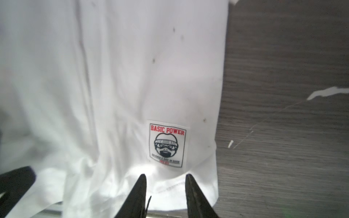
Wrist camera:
<question>From point [294, 32], how far is point [133, 17] (centimeters)? No need to be exact. Spell it out.</question>
<answer>Twelve centimetres.</answer>
<question>For this image, determine the depth of the BASIC POWER label located at [167, 144]. Report lengths in centimeters. No need to be exact. Spell it out.</question>
<answer>Eleven centimetres.</answer>
<question>What's the camera's distance to point [227, 163] (centimeters)? No need to be exact. Spell it out.</question>
<answer>Twelve centimetres.</answer>
<question>how far away is the BASIC POWER label located at [167, 144] from point [94, 20]
Report lengths in centimeters. No need to be exact. Spell it out.</question>
<answer>Ten centimetres.</answer>
